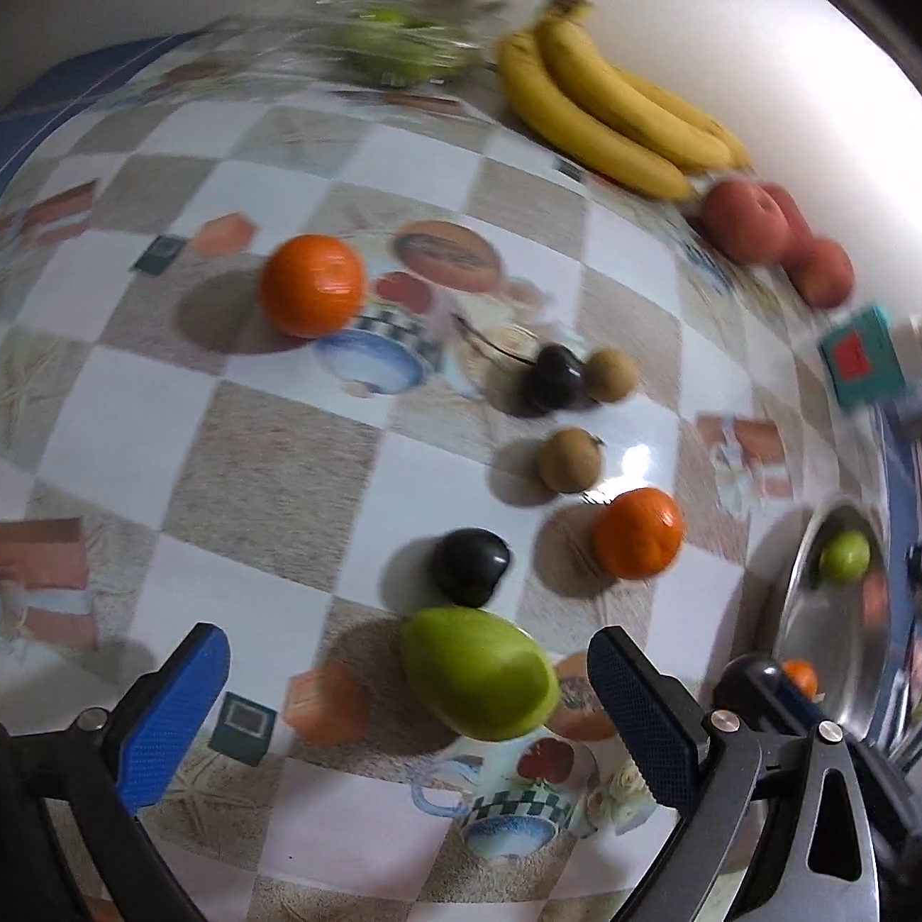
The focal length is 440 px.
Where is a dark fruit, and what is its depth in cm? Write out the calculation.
Position in the image: (471, 562)
Edges: (448, 598), (487, 530)
Size in pixels = √((487 - 448)² + (598 - 530)²) = 78 px
True size ≈ 2.6 cm
Distance = focal length · true size / size in pixels = 440 · 2.6 / 78 = 14.7 cm
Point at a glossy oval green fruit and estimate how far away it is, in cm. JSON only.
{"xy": [483, 676], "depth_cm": 11.5}
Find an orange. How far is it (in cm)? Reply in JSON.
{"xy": [313, 283], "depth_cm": 13.1}
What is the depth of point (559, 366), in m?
0.155
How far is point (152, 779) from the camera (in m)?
0.061
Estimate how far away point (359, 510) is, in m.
0.153
